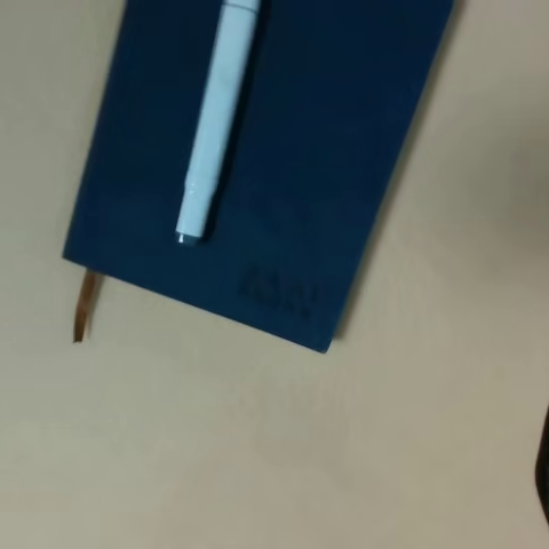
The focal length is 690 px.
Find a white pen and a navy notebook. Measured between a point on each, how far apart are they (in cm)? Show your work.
White pen: pixel (236, 28), depth: about 33.7 cm
Navy notebook: pixel (337, 69), depth: about 34.4 cm
Difference in the image plane: about 5.3 cm
Depth difference = 34.4 - 33.7 = 0.7 cm
Distance = sqrt(difference in the image plane^2 + depth difference^2) = sqrt(5.3^2 + 0.7^2) = 5.3 cm
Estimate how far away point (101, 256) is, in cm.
38.2
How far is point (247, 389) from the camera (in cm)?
38.6
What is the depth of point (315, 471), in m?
0.39
